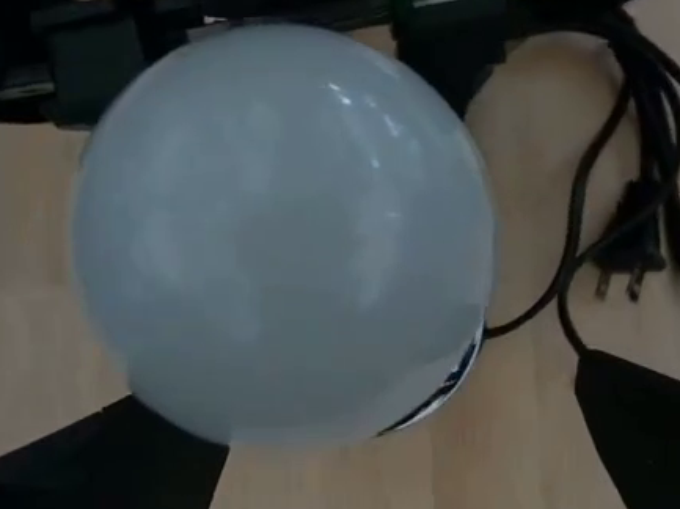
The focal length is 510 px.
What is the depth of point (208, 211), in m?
0.064
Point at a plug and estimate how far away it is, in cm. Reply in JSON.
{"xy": [630, 256], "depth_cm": 20.9}
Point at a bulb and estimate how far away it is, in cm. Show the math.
Pixel: (281, 230)
Opposite edges: (283, 25), (283, 442)
Apparent size = 442 − 25 = 417 px
Physical size ≈ 5.7 cm
Depth = focal length × physical size / apparent size = 510 × 5.7 / 417 = 7.0 cm
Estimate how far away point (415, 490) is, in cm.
20.2
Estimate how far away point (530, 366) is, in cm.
20.7
